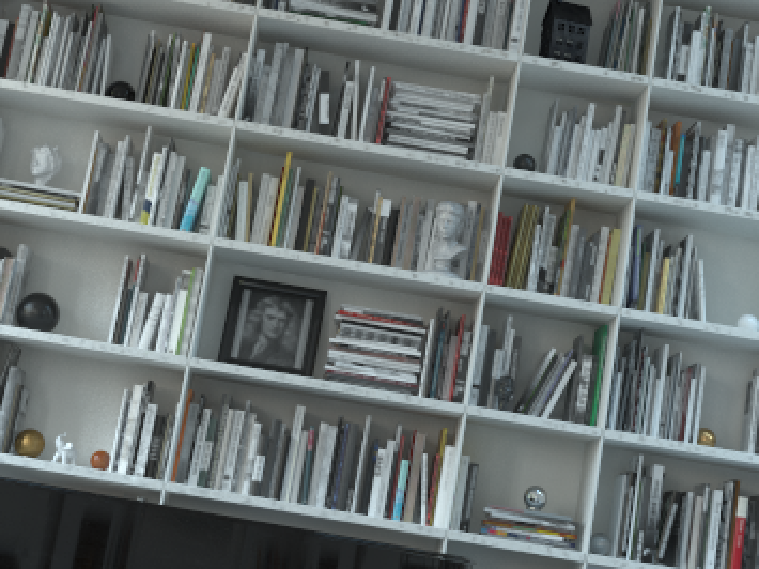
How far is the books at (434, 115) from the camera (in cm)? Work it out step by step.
Opposite edges: (388, 114), (475, 119)
Real size ~ 28.0 cm
Size in the image = sqrt((475 - 388)**2 + (119 - 114)**2) = 87 px
Focal length ~ 1900 px
Depth = focal length * real size / size in the image = 1900 * 28.0 / 87 = 611.5 cm
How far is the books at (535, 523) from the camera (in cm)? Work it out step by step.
Opposite edges: (484, 514), (576, 528)
Real size ~ 28.2 cm
Size in the image = sqrt((576 - 484)**2 + (528 - 514)**2) = 93 px
Depth = focal length * real size / size in the image = 1900 * 28.2 / 93 = 576.1 cm
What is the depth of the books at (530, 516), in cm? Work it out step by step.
Opposite edges: (485, 510), (574, 522)
Real size ~ 27.1 cm
Size in the image = sqrt((574 - 485)**2 + (522 - 510)**2) = 90 px
Depth = focal length * real size / size in the image = 1900 * 27.1 / 90 = 572.1 cm
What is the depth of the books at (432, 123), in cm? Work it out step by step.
Opposite edges: (385, 123), (477, 127)
Real size ~ 29.8 cm
Size in the image = sqrt((477 - 385)**2 + (127 - 123)**2) = 92 px
Depth = focal length * real size / size in the image = 1900 * 29.8 / 92 = 615.4 cm
